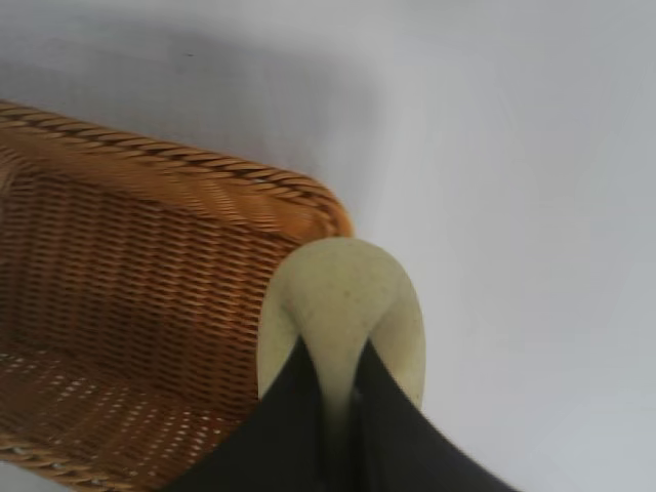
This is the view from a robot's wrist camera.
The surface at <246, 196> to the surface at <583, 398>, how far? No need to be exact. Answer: Measured in 3D, the distance from the surface at <246, 196> to the surface at <583, 398> is 9 inches.
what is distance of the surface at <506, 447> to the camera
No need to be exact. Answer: The z-distance from the camera to the surface at <506, 447> is 13 inches.
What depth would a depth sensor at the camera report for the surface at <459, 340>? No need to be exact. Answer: From the viewpoint of this photo, the surface at <459, 340> is 13 inches away.
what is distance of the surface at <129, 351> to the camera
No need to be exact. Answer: The scene depth at the surface at <129, 351> is 14 inches.
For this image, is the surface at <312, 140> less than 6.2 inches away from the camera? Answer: no
